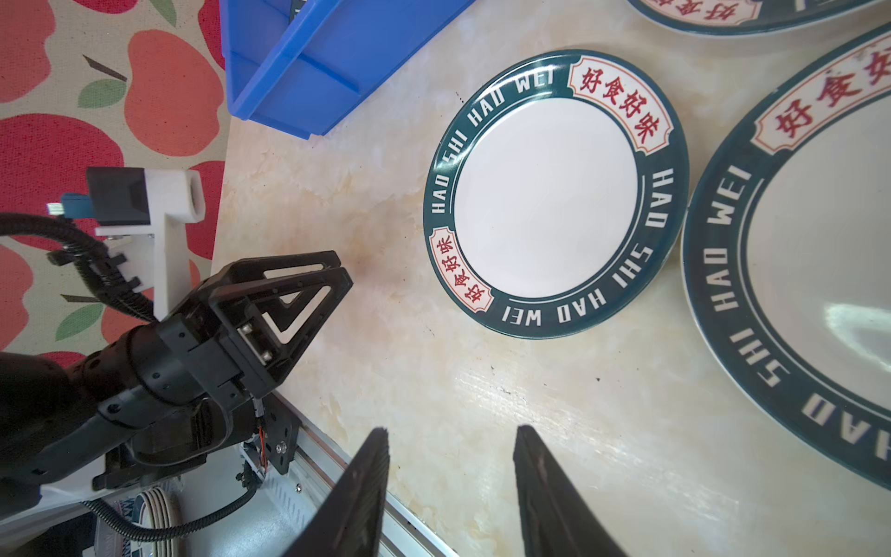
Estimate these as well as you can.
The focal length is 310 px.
Q: Based on the image, is the lettered plate at (555, 196) less than 30 cm across? Reply YES or NO.
A: YES
Q: Left or right: in which direction does the blue plastic bin at (307, 68) need to move to be horizontally centred, with the camera kept still?
A: right
Q: With the lettered plate at (555, 196) as reference, answer right or left: where is the blue plastic bin at (307, 68) in the image?
A: left
